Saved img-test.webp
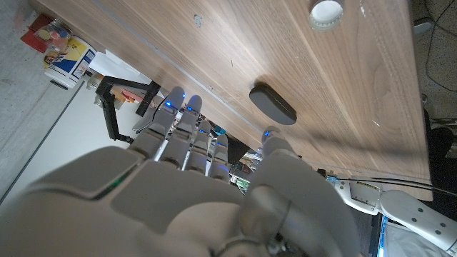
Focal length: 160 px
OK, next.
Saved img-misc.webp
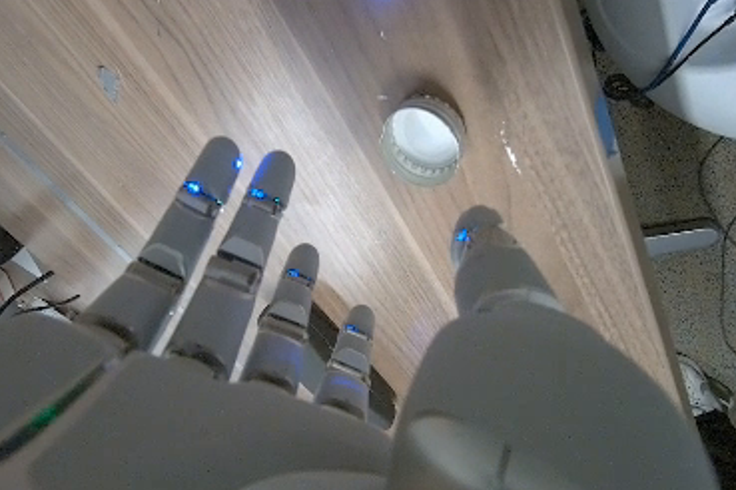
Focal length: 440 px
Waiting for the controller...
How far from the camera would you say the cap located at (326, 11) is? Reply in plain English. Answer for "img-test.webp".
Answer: From where the picture was taken, the cap located at (326, 11) is about 20.2 cm away.
